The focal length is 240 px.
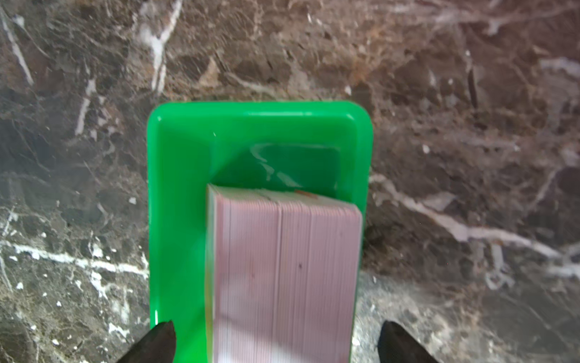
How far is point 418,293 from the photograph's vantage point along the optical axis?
4.97 inches

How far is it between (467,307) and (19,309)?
13.15 inches

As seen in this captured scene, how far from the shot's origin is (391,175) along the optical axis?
0.127 m

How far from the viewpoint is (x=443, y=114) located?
0.122m

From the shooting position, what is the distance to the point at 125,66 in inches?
6.08

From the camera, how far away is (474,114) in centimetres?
11.9

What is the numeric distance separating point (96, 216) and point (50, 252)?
0.194 ft

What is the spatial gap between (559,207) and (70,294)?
30.9cm

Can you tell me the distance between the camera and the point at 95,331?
172 millimetres

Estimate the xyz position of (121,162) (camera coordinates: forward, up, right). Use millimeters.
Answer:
(159, 12, -117)

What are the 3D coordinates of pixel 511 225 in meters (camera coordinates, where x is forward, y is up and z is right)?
(0.118, -0.019, 0.102)

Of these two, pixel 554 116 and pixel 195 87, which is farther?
pixel 195 87

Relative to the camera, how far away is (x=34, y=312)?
0.184 m

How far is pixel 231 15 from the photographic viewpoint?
0.139 meters

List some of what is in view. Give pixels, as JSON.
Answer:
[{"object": "green tray", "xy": [179, 198]}]

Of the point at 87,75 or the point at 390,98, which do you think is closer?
the point at 390,98

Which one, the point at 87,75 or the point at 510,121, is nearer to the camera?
the point at 510,121

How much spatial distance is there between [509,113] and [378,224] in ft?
0.239
